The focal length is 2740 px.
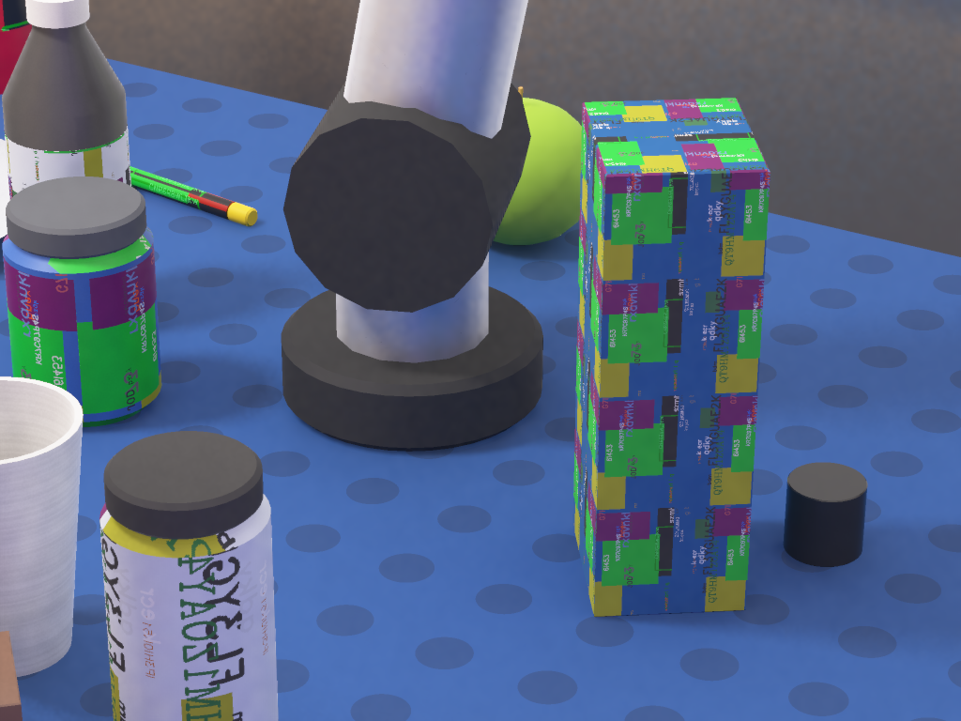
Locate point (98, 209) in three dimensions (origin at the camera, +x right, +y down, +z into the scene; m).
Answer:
(-0.177, -0.070, 1.267)

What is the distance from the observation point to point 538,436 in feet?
4.23

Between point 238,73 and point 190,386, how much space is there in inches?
29.98

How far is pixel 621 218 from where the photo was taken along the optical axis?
1.07 meters

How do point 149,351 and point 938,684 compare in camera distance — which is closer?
point 938,684

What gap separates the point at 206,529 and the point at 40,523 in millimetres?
118

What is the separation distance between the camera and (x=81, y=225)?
125.1 centimetres

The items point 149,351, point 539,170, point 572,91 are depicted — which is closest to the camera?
point 149,351

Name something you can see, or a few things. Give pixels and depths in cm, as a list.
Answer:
- cylinder [825,514]: 117.4 cm
- box [667,353]: 109.5 cm

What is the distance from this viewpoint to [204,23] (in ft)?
6.75

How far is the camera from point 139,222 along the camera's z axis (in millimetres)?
1268

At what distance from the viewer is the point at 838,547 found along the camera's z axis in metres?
1.18

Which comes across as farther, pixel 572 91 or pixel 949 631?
pixel 572 91

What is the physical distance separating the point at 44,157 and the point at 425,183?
0.22 m

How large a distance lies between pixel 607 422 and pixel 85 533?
0.828ft

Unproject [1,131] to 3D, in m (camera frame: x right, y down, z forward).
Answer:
(-0.283, -0.135, 1.619)

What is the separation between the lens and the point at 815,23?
1.79 metres

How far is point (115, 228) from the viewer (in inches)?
49.38
